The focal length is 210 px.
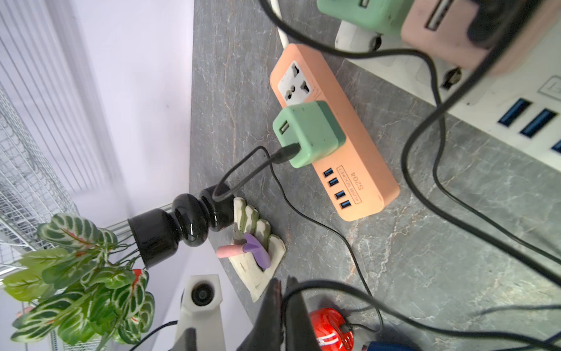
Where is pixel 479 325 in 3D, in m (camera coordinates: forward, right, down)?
(0.164, 0.156, 0.110)

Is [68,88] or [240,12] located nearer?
[240,12]

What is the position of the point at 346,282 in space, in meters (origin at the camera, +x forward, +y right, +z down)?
(0.262, 0.083, 0.125)

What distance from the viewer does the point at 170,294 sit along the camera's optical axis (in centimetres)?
61.0

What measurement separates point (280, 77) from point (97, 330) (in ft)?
1.21

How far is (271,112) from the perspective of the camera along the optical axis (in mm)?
277

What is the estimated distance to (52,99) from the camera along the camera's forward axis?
1.208 ft

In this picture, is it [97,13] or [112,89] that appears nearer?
[97,13]

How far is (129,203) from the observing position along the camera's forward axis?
0.64 metres

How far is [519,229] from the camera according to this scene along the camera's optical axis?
0.432ft

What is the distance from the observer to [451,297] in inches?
6.83

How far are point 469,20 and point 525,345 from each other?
0.21 m

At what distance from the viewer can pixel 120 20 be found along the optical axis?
1.130 feet

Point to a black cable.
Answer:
(323, 282)

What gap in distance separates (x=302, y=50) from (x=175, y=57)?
1.223ft

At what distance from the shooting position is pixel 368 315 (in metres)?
0.25

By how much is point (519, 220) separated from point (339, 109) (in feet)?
0.44

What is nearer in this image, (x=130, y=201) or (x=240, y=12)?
(x=240, y=12)
